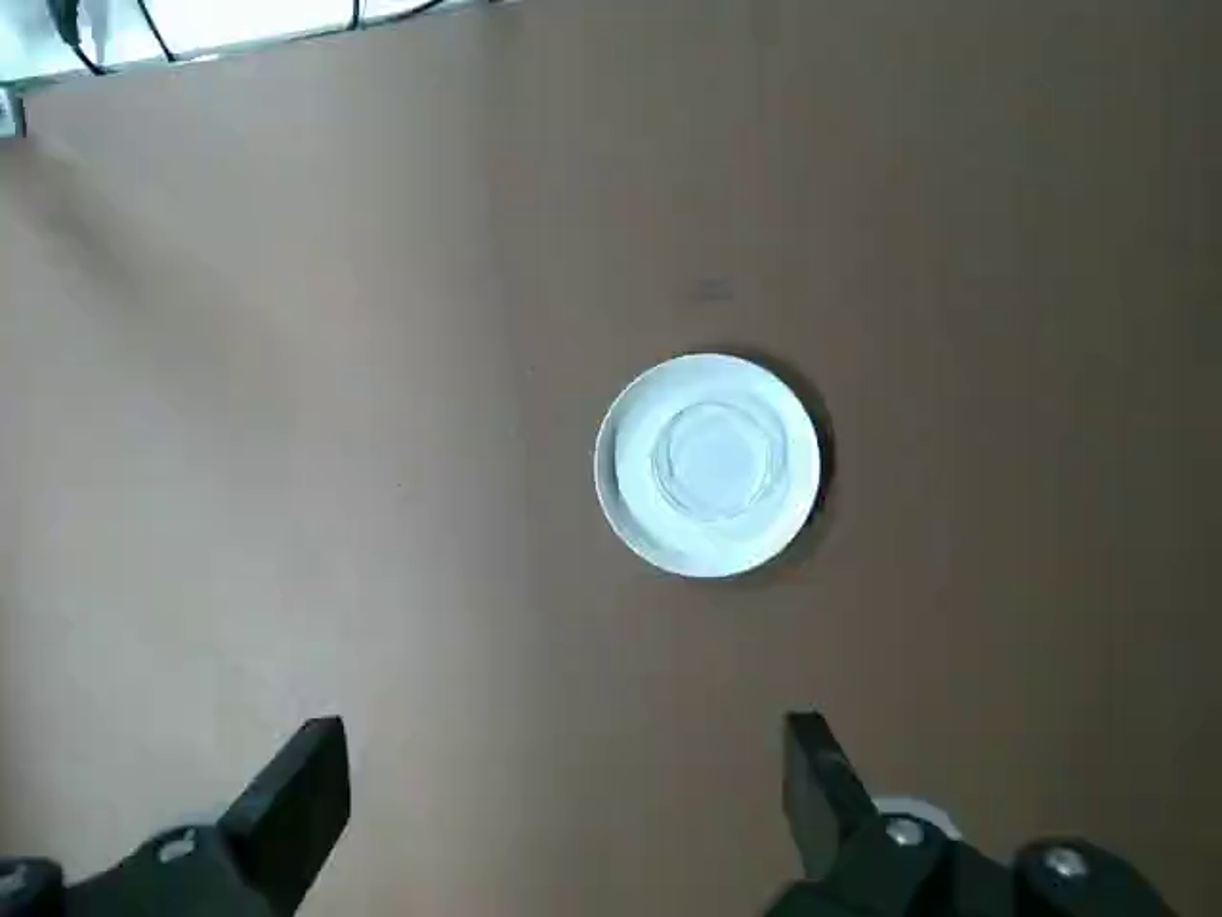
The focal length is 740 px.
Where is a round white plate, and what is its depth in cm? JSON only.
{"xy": [707, 447], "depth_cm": 62.2}
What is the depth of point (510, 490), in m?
0.642
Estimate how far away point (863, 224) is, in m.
0.600
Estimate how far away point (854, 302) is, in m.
0.606
